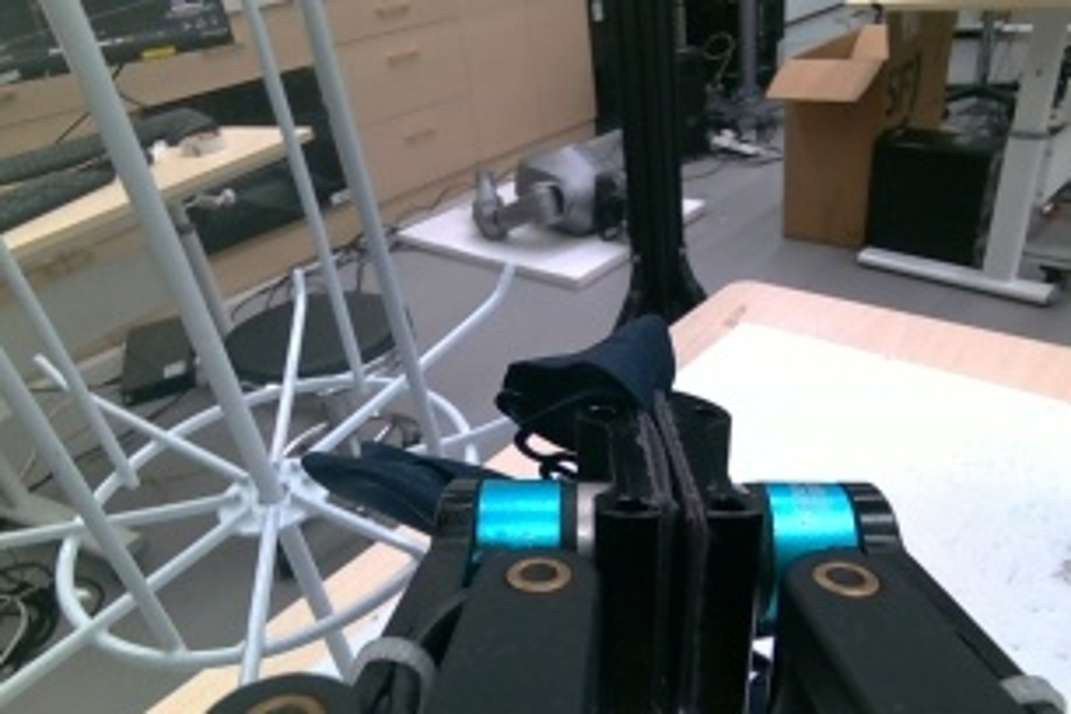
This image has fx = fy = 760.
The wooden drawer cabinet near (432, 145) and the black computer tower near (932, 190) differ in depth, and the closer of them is the black computer tower.
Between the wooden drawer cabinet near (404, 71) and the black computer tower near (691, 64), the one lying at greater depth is the black computer tower.
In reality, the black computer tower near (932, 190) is 31.7 cm wide.
